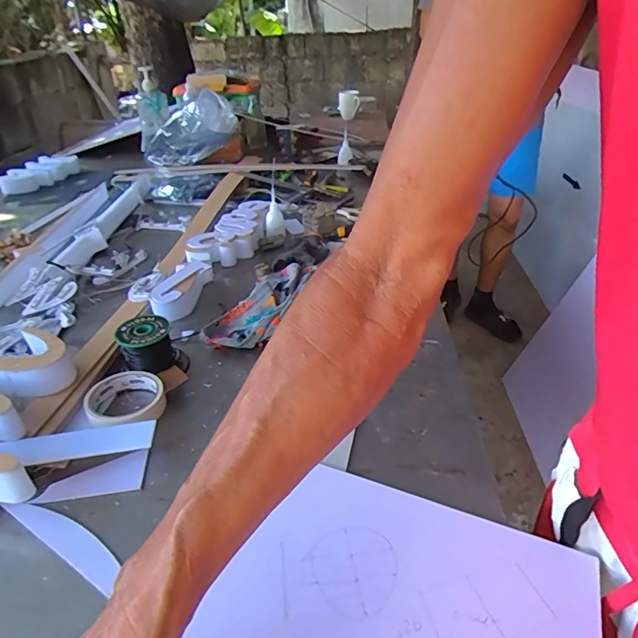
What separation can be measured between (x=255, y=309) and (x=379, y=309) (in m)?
0.447

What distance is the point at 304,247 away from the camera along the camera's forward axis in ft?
3.016

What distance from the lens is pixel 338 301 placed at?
0.287 meters

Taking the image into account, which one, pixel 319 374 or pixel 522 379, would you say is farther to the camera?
pixel 522 379

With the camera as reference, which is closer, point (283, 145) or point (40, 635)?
point (40, 635)

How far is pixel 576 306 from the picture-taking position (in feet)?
5.218

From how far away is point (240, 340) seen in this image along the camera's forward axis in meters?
0.675

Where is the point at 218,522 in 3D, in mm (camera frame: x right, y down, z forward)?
(-54, 109, 256)

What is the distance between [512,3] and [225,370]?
1.736 feet

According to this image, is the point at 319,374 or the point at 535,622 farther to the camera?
the point at 535,622

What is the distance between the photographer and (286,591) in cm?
39.2

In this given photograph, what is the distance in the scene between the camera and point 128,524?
45.8 cm

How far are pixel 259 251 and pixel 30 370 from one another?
0.506m

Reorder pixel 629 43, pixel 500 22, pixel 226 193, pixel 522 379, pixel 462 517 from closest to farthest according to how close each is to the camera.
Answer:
pixel 629 43 → pixel 500 22 → pixel 462 517 → pixel 226 193 → pixel 522 379

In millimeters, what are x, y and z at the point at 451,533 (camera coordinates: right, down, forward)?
(118, 191, 426)

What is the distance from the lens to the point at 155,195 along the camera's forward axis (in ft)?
4.203

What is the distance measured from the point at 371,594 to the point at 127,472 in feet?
0.915

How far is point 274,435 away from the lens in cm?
27.0

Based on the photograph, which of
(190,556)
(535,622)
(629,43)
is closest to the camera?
(629,43)

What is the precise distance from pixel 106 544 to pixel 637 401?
0.441m

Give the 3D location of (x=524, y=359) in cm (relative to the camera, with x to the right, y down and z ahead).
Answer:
(70.9, 14.1, 164.7)

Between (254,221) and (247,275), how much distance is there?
0.166 meters

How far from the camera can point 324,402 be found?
27.5cm
